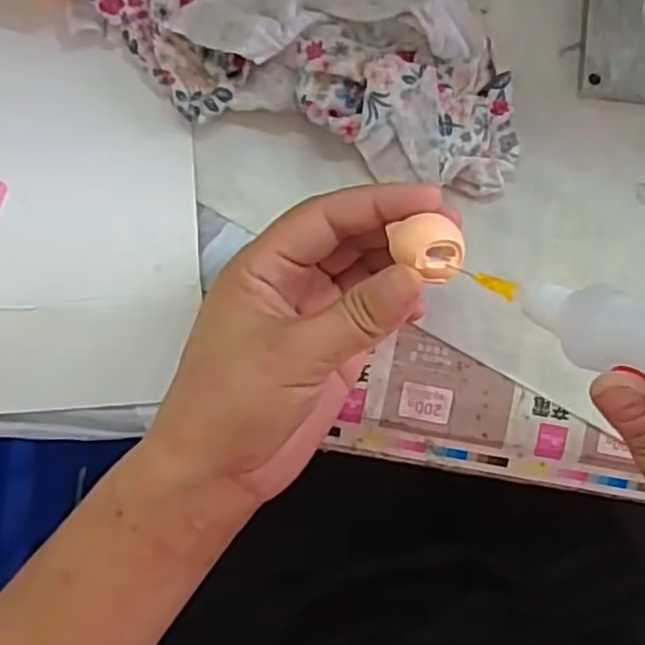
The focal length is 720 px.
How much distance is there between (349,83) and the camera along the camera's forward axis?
321 millimetres

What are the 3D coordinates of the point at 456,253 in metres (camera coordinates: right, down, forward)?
(0.053, -0.027, 0.275)

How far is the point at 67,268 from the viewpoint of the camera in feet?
1.10

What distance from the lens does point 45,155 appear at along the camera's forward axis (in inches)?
13.66

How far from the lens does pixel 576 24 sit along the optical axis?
1.105ft

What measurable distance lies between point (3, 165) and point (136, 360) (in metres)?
0.10

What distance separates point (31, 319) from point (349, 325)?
0.463ft

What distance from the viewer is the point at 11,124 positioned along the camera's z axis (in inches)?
13.70

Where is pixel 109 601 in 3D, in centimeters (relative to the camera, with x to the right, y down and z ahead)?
(-7.6, 10.4, 29.2)

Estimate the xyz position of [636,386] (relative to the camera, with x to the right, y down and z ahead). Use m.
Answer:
(0.097, 0.020, 0.208)

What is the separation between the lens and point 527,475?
1.095ft

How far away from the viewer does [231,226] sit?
1.111 ft

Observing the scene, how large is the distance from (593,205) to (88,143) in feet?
0.76

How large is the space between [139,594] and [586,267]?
0.23m

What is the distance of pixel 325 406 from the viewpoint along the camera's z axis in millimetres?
310

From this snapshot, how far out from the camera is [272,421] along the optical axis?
267 mm

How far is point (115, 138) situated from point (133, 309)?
0.08 m
